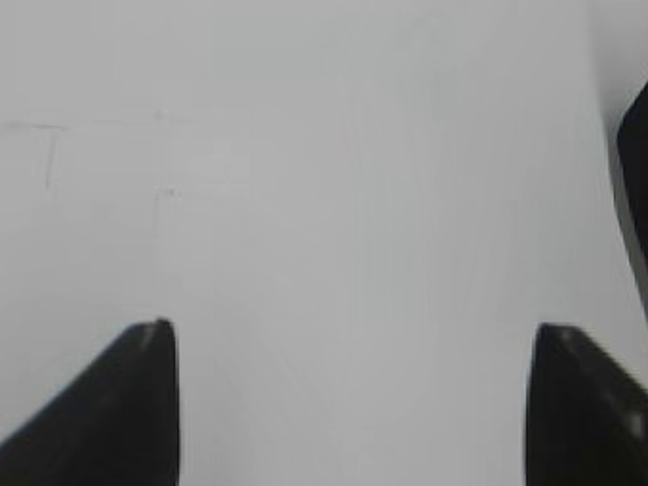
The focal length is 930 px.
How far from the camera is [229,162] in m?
0.345

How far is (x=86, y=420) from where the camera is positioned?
0.093 metres

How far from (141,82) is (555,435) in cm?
28.5

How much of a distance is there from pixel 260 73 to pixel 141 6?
0.061 meters

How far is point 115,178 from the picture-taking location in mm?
335

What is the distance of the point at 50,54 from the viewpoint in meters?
0.365

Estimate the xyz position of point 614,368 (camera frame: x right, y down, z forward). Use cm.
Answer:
(3.2, 1.4, 10.6)

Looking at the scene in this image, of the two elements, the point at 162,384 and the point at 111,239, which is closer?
the point at 162,384

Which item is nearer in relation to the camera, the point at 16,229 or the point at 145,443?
the point at 145,443

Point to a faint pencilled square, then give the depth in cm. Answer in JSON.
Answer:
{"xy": [25, 159], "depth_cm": 33.6}

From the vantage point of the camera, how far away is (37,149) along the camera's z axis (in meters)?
0.339

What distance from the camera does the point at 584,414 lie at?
98 millimetres

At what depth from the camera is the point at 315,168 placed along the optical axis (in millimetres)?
348

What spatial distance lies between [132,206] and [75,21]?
0.096m

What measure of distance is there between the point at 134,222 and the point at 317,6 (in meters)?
0.134

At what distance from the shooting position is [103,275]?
1.031 feet

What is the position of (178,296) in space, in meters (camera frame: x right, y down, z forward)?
(-0.048, 0.017, 0.312)
